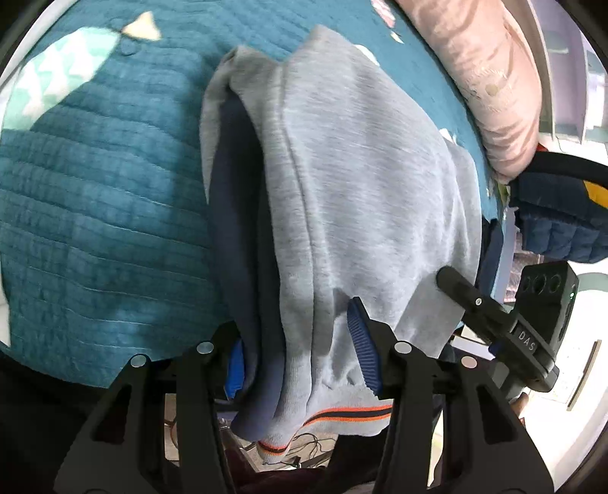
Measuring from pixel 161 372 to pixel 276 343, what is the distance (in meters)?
0.06

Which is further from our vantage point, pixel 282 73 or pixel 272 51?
pixel 272 51

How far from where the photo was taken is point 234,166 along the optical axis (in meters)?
0.12

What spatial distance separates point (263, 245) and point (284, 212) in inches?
0.83

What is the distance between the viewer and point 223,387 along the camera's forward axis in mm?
61

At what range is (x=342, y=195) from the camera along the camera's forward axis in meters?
0.12

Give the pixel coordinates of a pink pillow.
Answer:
(491, 75)

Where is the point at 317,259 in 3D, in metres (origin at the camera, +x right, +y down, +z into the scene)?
(0.007, 0.006, 0.116)

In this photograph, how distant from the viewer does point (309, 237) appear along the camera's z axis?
0.365 ft

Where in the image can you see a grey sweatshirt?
(365,197)

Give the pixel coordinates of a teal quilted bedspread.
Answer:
(98,197)

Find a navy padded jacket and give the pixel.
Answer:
[558,224]

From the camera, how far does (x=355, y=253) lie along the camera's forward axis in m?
0.13

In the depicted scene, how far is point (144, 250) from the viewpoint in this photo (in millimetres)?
122

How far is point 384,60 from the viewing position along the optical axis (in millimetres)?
229

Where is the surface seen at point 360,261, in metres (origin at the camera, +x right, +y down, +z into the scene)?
(0.033, 0.008, 0.129)

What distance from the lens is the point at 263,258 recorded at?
117 mm

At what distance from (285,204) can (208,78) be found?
116 mm

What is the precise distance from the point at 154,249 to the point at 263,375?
101 millimetres
